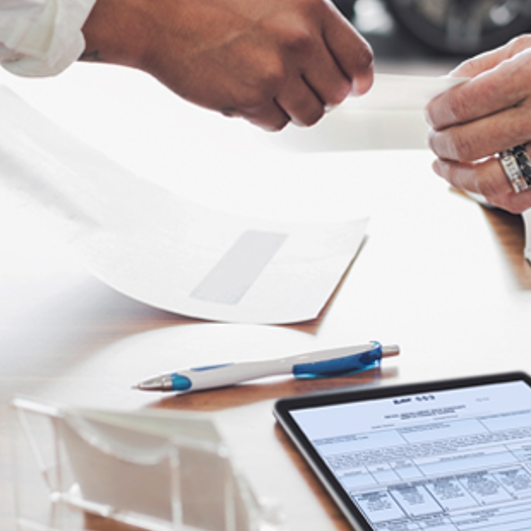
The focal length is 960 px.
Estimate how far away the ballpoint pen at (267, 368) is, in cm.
69.7
